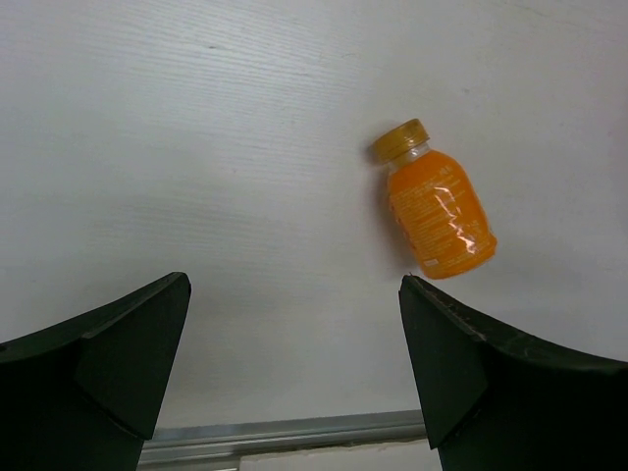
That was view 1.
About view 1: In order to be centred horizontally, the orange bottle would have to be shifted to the left.
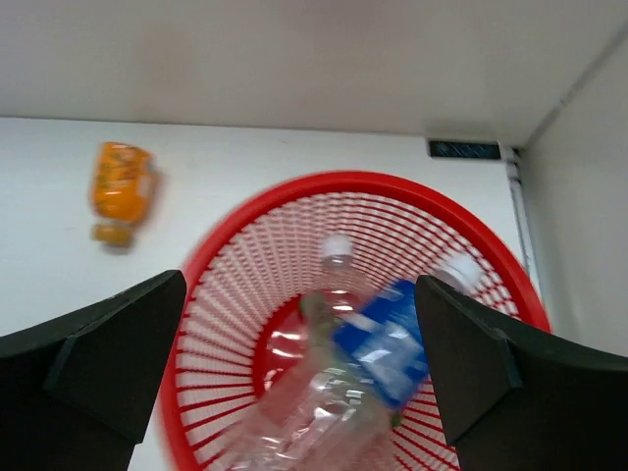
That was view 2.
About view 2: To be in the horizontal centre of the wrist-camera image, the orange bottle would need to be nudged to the right.
